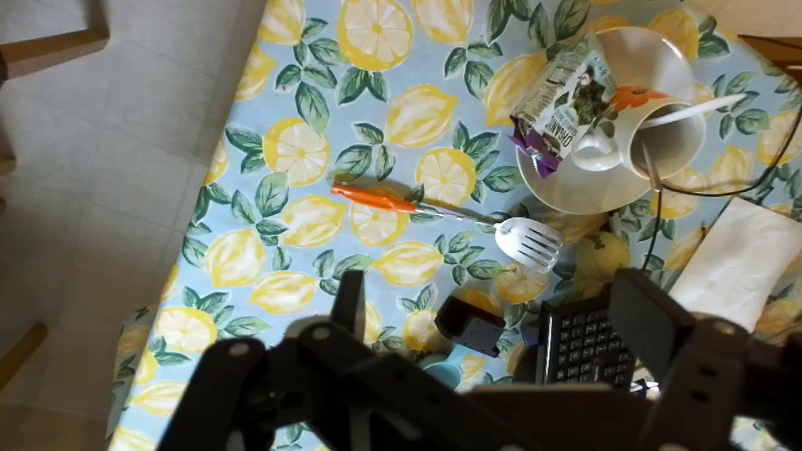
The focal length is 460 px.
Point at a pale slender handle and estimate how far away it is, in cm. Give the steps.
Location: (594, 163)
Opposite edges: (587, 169), (609, 138)
Apparent span = √((609 − 587)² + (169 − 138)²) = 38 px
Actual span ≈ 4.2 cm
Depth = focal length × actual span ÷ apparent span = 460 × 4.2 ÷ 38 = 50.8 cm
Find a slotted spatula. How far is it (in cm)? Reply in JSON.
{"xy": [527, 240], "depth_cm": 60.5}
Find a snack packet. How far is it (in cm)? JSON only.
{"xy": [566, 99], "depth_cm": 46.9}
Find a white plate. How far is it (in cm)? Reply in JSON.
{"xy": [580, 191], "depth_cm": 58.2}
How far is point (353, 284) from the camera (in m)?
0.145
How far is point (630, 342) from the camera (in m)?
0.146
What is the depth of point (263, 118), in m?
0.498
